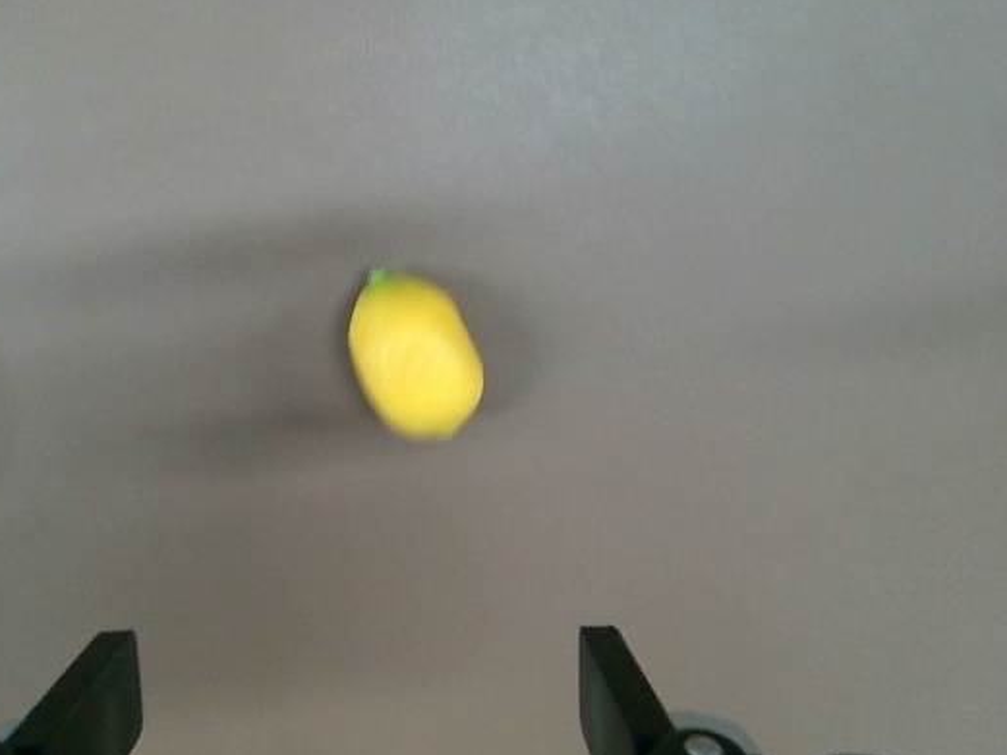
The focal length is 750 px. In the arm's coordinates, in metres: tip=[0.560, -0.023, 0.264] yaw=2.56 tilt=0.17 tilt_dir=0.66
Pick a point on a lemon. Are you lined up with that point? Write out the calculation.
Lemon: pixel (416, 362)
Spot straight below the gripper: (407, 372)
Gap right in the image: about 0.004 m
Gap up in the image: about 0.005 m
Image right, in the arm's axes = (cos(yaw), sin(yaw)) = (cos(2.56), sin(2.56)) = (-0.836, 0.549)
Image up, in the arm's axes = (-sin(yaw), cos(yaw)) = (-0.549, -0.836)
Move = gap right * image right + gap up * image up = 0.004 * (-0.836, 0.549) + 0.005 * (-0.549, -0.836) = (-0.006, -0.002) m
Target = tip + move = (0.560, -0.023) + (-0.006, -0.002) = (0.554, -0.025) m
Distance to move = sqrt((-0.006)^2 + (-0.002)^2) = 0.006 m
Lined up (within 0.02 m)? 0.006 < 0.02, so yes
